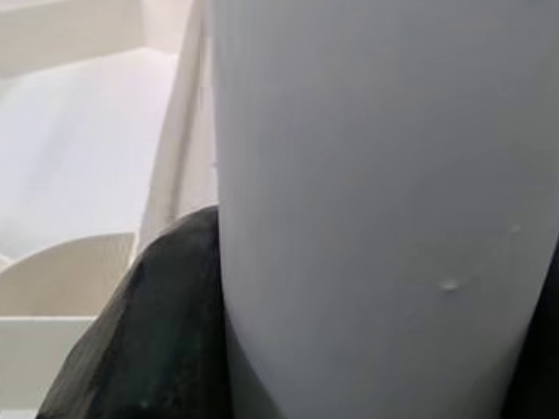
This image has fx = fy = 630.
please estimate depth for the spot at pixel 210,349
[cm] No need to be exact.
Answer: 6 centimeters.
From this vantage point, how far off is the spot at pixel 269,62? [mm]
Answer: 54 millimeters.
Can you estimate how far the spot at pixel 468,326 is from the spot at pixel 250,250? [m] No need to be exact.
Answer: 0.02 meters.
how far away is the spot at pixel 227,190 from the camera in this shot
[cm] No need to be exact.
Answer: 6 centimeters.
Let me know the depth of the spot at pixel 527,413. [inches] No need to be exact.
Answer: 3 inches.
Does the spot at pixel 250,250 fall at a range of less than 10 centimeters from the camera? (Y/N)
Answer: Y.
